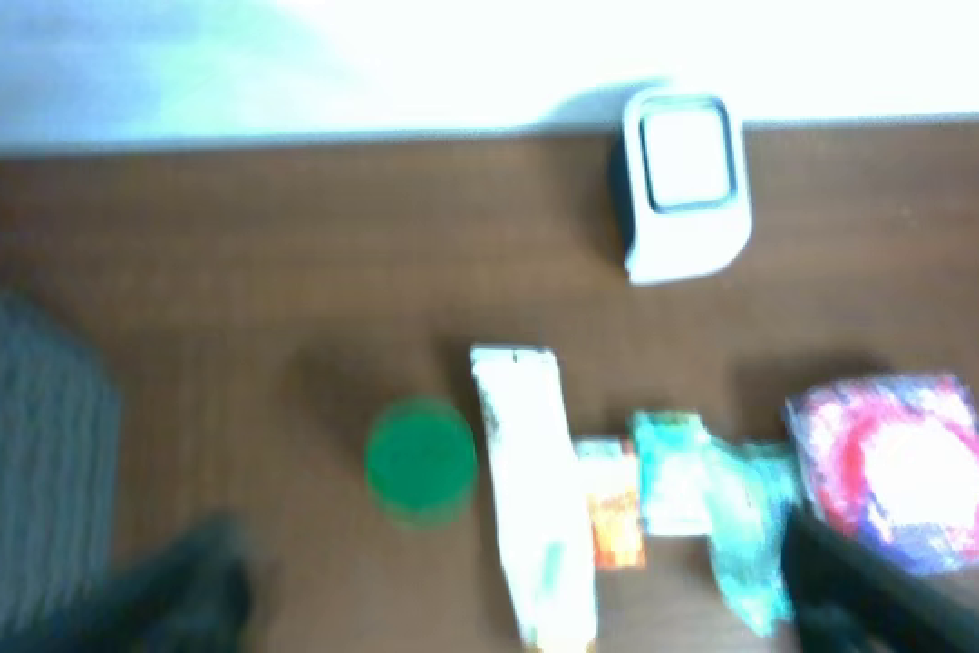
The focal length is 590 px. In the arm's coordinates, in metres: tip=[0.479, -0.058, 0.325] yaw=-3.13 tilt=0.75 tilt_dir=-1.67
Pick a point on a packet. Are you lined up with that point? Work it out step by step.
Packet: at (539, 497)
Spot straight below the gripper: (458, 507)
Offset right in the image ≈ 0.051 m
Offset up in the image ≈ 0.007 m
Image right, in the arm's axes = (cos(yaw), sin(yaw)) = (cos(-3.13), sin(-3.13)) = (-1.000, -0.012)
Image up, in the arm's axes = (-sin(yaw), cos(yaw)) = (0.012, -1.000)
Move = offset right × image right + offset up × image up = 0.051 × (-1.000, -0.012) + 0.007 × (0.012, -1.000) = (-0.051, -0.008) m
Goal = tip + move = (0.479, -0.058) + (-0.051, -0.008) = (0.428, -0.066) m
Length of the move = √((-0.051)² + (-0.008)²) = 0.052 m
Lined up (within 0.02 m)? 0.052 ≥ 0.02, so no
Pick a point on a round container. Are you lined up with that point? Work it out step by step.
Round container: at (419, 456)
Spot straight below the gripper: (458, 507)
Offset right in the image ≈ -0.025 m
Offset up in the image ≈ 0.029 m
Image right, in the arm's axes = (cos(yaw), sin(yaw)) = (cos(-3.13), sin(-3.13)) = (-1.000, -0.012)
Image up, in the arm's axes = (-sin(yaw), cos(yaw)) = (0.012, -1.000)
Move = offset right × image right + offset up × image up = -0.025 × (-1.000, -0.012) + 0.029 × (0.012, -1.000) = (0.025, -0.029) m
Goal = tip + move = (0.479, -0.058) + (0.025, -0.029) = (0.504, -0.087) m
Length of the move = √(0.025² + (-0.029)²) = 0.038 m
Lined up (within 0.02 m)? 0.038 ≥ 0.02, so no
